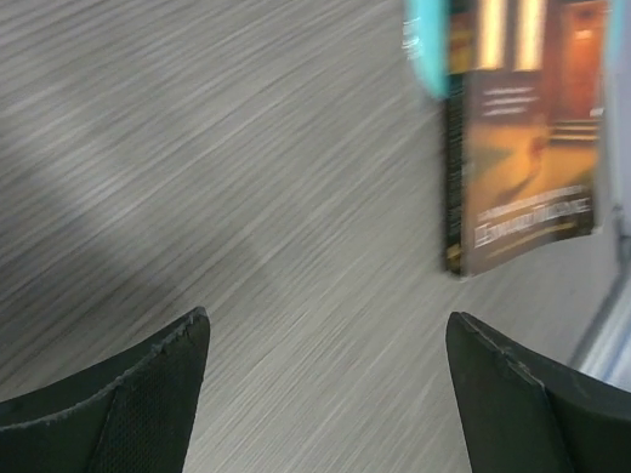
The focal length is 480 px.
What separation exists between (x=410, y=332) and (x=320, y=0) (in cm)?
15.9

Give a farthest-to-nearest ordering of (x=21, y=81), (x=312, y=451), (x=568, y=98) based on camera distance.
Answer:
(x=568, y=98) → (x=312, y=451) → (x=21, y=81)

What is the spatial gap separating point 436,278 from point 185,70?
0.16 metres

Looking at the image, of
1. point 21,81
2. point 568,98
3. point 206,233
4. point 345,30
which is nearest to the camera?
point 21,81

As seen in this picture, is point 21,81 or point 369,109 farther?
point 369,109

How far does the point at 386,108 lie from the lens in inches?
8.05

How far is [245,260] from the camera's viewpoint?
0.17 meters

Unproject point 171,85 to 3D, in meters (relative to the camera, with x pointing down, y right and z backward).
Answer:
(-0.044, -0.042, -0.144)

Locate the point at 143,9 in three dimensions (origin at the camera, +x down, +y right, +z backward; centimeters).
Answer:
(-6.3, -4.7, -13.6)

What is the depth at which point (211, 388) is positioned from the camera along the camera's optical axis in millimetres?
170

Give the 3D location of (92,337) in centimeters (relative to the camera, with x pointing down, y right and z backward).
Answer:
(3.0, -6.5, -14.1)

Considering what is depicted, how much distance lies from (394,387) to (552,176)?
15.7 centimetres

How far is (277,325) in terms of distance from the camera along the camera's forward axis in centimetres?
18.5

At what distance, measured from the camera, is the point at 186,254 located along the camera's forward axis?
6.13 inches

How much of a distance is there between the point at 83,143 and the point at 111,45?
0.090 feet

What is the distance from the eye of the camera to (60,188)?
130mm

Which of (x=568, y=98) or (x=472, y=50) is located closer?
(x=472, y=50)

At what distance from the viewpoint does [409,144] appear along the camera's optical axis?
218mm

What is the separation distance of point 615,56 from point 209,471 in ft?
1.47

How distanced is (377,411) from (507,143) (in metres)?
0.15

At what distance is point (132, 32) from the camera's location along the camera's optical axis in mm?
135

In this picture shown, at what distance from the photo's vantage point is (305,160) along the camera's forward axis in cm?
18.1

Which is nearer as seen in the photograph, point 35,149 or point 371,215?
point 35,149
